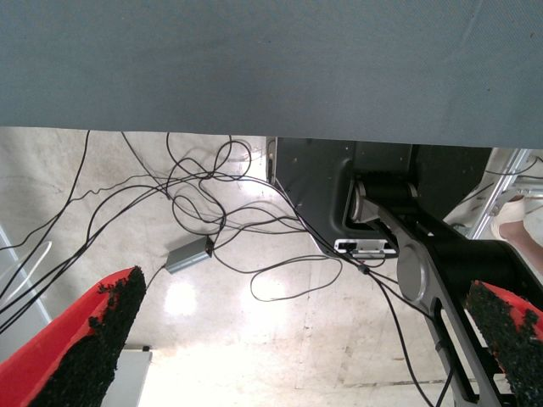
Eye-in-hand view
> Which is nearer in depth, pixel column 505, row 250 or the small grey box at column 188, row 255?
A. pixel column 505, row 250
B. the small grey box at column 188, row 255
A
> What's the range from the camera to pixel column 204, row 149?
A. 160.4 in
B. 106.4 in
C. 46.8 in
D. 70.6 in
C
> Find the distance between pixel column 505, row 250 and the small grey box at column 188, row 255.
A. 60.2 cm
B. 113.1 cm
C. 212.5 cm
B
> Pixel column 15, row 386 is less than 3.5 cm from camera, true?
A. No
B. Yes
A
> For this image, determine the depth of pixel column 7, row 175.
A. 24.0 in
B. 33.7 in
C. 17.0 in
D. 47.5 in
D
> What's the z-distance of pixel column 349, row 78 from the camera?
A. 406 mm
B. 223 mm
B
